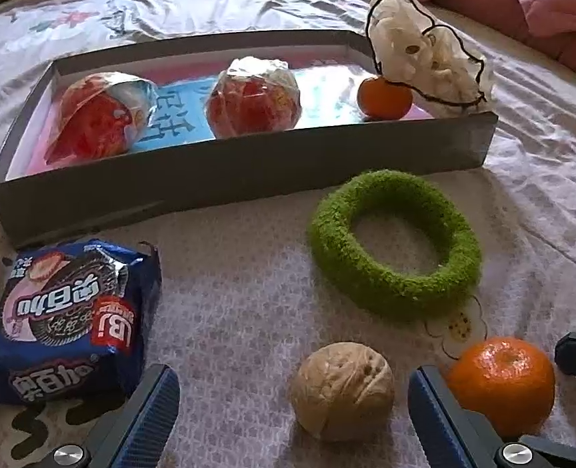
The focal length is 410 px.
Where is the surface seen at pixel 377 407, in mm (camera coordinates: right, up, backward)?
(26, -51, -111)

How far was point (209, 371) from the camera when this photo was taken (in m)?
0.134

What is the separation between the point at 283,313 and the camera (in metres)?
0.153

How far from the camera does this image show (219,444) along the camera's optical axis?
0.379 ft

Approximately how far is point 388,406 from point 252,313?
2.44 inches

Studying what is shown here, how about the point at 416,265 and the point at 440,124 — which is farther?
the point at 440,124

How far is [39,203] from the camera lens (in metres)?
0.169

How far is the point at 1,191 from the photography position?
6.21 inches

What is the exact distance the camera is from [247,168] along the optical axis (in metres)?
0.199

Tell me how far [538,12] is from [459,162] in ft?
1.895

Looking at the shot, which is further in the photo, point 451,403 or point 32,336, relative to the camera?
point 32,336

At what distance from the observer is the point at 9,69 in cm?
36.6

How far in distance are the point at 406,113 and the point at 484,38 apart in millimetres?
518

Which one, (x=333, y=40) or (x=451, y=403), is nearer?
(x=451, y=403)

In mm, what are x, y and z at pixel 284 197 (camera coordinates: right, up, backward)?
(-2, 19, -211)

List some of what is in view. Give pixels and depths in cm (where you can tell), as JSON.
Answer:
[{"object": "blue cookie packet", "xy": [71, 319], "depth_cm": 11.9}, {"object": "green fuzzy ring", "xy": [395, 243]}, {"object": "white plastic bag", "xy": [427, 53], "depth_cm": 22.6}, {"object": "shallow grey box", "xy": [237, 181], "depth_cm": 20.2}, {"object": "small tangerine", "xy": [384, 97], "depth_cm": 26.2}, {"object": "walnut", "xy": [343, 399], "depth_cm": 11.0}]

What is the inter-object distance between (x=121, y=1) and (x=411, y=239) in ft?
2.186

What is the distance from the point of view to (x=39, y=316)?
12.0 centimetres
